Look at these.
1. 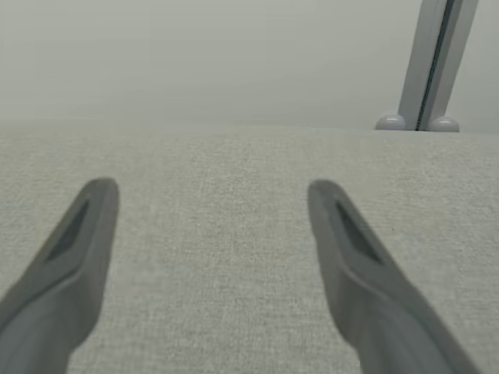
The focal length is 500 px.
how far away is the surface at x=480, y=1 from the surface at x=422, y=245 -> around 0.461 m
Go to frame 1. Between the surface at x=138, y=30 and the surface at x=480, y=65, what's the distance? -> around 0.448 m
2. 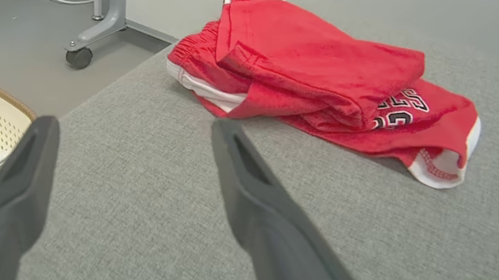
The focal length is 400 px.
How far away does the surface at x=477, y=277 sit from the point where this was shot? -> around 0.229 m
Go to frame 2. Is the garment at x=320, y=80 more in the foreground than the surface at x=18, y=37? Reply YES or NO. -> YES
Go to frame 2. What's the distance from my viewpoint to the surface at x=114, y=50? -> around 1.084 m
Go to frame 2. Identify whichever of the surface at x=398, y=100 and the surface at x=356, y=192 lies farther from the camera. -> the surface at x=398, y=100
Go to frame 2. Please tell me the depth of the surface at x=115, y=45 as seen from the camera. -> around 1.098 m
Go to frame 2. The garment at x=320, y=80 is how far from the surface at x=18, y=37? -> around 1.113 m
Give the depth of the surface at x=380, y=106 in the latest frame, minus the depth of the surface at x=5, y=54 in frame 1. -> -0.352 m
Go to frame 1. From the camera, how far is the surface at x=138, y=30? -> around 0.632 m
